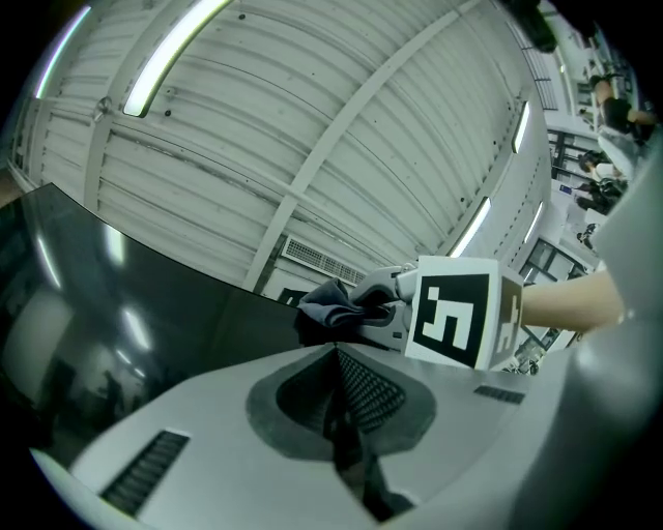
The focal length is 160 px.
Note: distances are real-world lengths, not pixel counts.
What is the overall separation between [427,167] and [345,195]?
942 mm

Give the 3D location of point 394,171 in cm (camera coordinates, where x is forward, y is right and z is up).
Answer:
(126.0, 57.4, 89.4)

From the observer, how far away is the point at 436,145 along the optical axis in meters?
1.188

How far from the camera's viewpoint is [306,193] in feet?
3.944

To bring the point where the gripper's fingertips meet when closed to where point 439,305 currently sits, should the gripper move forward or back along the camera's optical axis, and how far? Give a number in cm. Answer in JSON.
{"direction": "back", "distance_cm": 2.1}

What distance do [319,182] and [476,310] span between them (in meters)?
1.339

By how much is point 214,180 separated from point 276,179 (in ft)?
1.882

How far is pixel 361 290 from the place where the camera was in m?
0.207

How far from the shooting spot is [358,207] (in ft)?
4.499

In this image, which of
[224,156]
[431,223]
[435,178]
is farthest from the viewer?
[431,223]

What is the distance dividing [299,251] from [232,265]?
728mm

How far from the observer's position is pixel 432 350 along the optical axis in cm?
8.6

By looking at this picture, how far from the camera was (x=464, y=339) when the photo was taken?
0.068 m

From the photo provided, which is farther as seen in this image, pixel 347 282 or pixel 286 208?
pixel 347 282

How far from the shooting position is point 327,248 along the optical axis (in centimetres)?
150.5

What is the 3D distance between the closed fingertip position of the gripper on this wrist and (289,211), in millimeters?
1074

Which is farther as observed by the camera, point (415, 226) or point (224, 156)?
point (415, 226)

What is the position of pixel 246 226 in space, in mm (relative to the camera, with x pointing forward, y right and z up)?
(1207, -728, 352)

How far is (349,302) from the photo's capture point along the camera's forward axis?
0.657ft

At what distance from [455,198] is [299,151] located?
1.846m

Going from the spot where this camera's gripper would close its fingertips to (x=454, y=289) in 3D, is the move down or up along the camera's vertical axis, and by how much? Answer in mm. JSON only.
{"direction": "up", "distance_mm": 40}

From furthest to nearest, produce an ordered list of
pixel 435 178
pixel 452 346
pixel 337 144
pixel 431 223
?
pixel 431 223 → pixel 435 178 → pixel 337 144 → pixel 452 346

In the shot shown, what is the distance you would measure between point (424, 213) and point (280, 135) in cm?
159.7

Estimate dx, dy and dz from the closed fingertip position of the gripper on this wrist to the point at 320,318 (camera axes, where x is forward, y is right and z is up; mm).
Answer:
(71, -22, -7)

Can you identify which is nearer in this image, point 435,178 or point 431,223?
point 435,178

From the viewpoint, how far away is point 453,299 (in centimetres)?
8.0

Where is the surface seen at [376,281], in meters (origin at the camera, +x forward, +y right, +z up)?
(0.190, 0.055, -0.017)
